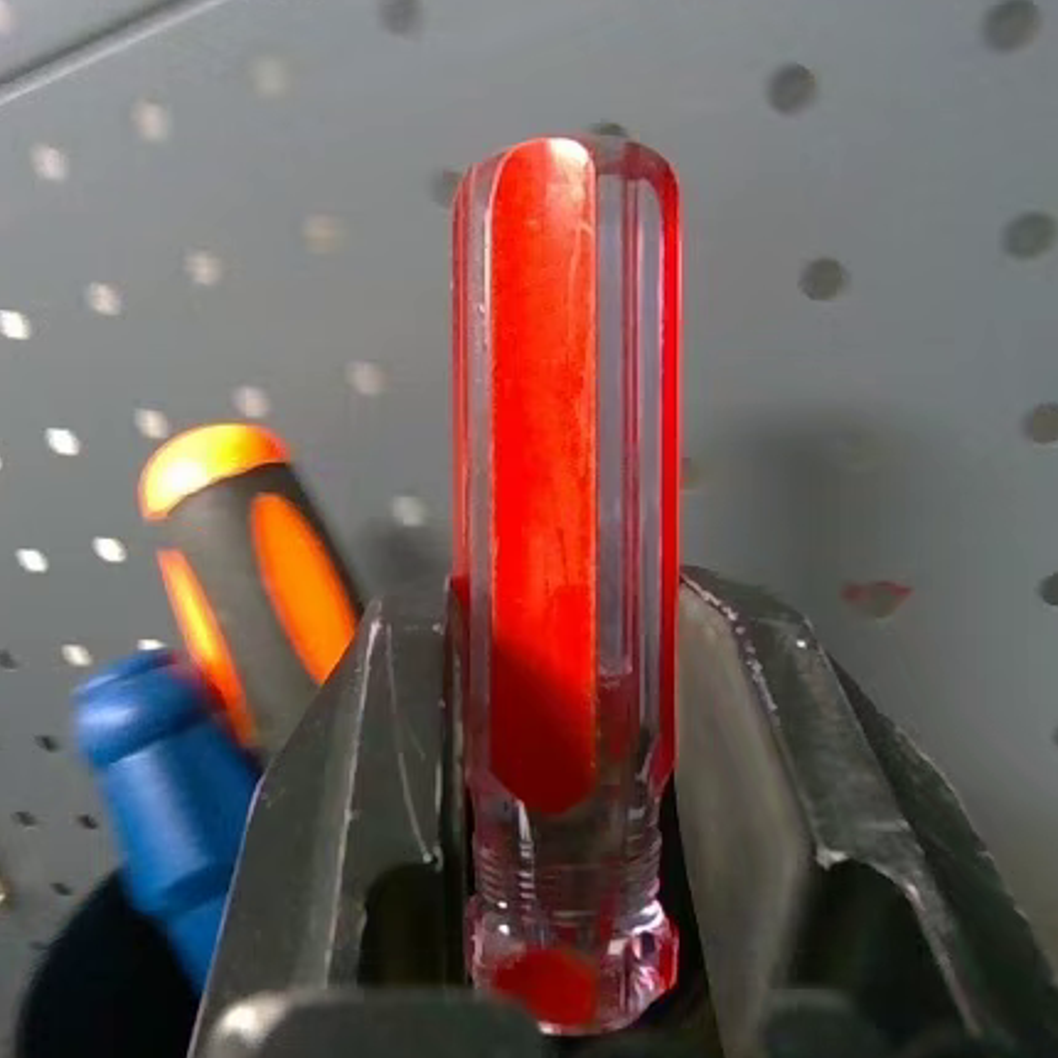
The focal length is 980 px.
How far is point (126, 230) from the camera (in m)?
0.18
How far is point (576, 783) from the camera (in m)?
0.09
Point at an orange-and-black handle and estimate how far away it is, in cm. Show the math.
Location: (262, 589)
Endpoints: (177, 618), (328, 539)
Span in the image = sqrt((328 - 177)^2 + (618 - 539)^2) = 170 px
Actual span: about 2.6 cm
Depth = focal length * actual span / span in the image = 980 * 2.6 / 170 = 15.0 cm
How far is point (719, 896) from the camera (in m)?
0.08
